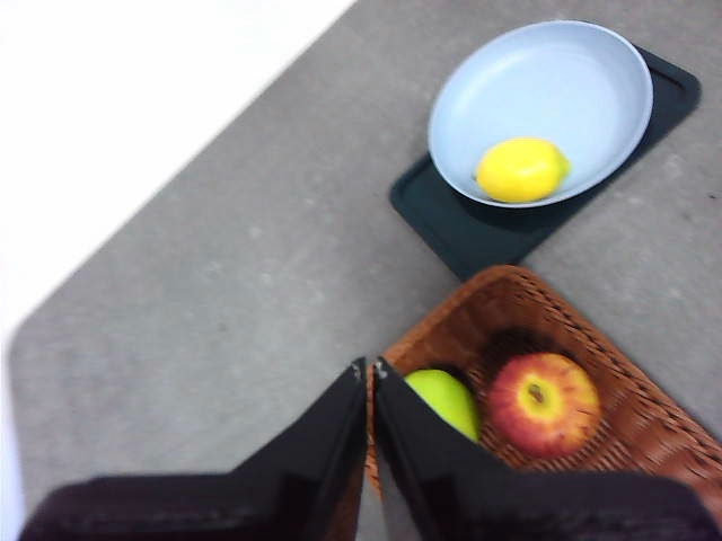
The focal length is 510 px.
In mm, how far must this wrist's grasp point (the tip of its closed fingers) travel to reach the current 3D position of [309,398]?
402

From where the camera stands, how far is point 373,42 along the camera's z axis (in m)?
0.68

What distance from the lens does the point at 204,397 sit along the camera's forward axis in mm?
577

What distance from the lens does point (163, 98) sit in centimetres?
67.0

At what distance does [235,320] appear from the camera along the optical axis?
0.60 metres

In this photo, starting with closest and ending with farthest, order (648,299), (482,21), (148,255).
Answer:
1. (648,299)
2. (482,21)
3. (148,255)

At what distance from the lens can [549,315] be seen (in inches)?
15.09

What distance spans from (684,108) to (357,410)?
483 mm

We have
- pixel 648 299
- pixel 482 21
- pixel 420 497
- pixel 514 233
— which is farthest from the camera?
pixel 482 21

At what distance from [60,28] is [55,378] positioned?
0.45 m

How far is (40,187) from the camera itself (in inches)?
26.03

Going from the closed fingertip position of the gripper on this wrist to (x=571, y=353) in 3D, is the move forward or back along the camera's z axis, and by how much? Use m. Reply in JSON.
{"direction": "forward", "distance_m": 0.248}

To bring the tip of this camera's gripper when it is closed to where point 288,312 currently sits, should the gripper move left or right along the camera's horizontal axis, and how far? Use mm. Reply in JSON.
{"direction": "left", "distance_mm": 90}

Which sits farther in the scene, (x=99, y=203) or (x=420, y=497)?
(x=99, y=203)

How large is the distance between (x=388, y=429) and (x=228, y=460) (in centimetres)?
48.9

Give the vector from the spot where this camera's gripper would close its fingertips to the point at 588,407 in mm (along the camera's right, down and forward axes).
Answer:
(142, 62, 202)

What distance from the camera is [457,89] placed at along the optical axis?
555 mm

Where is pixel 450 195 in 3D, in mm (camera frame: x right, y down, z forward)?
(84, -79, 532)

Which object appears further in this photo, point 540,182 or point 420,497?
point 540,182

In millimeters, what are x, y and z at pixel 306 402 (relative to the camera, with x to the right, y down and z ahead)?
(-64, 133, 517)

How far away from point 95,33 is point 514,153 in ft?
1.59

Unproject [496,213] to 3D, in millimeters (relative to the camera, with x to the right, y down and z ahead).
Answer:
(124, -57, 499)

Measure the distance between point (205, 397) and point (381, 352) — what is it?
21.9cm

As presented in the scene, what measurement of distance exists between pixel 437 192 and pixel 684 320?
0.834ft

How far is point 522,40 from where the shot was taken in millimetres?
540

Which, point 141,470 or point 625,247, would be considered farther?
point 141,470

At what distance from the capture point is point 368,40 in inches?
26.87
